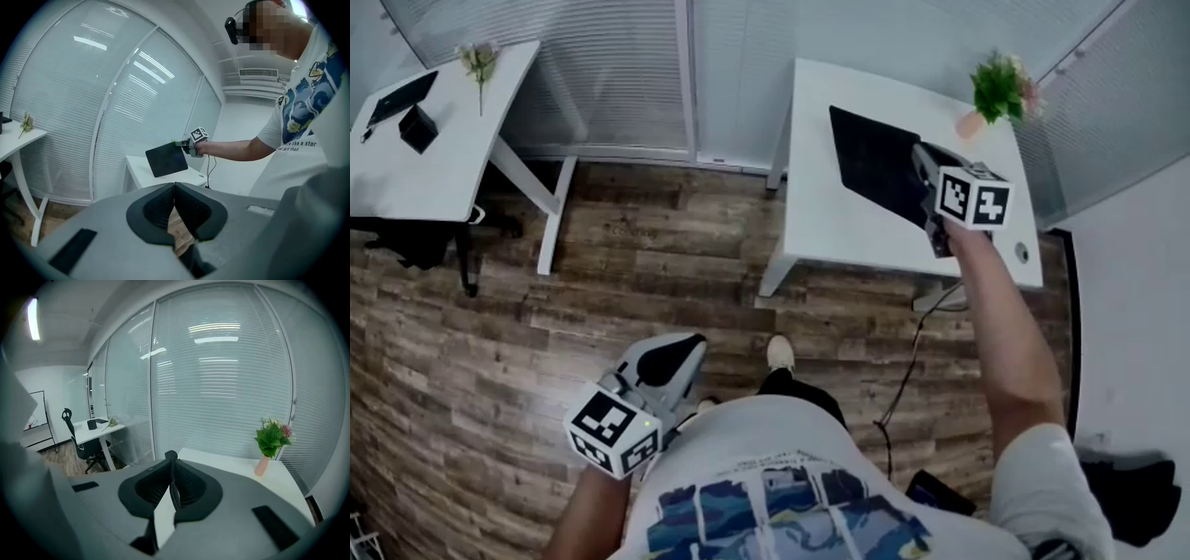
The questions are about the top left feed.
What is the distance between the camera and the desk seen at x=136, y=170? It's 0.62 meters away.
distance camera the point at x=244, y=179 Approximately 1.55 meters.
How much distance separates the camera from the point at x=154, y=78? Roughly 0.81 meters.
Need depth of the point at x=231, y=113 from the camera. Roughly 2.08 meters.
Compute the depth of the point at x=208, y=96 in camera coordinates. About 1.62 meters from the camera.
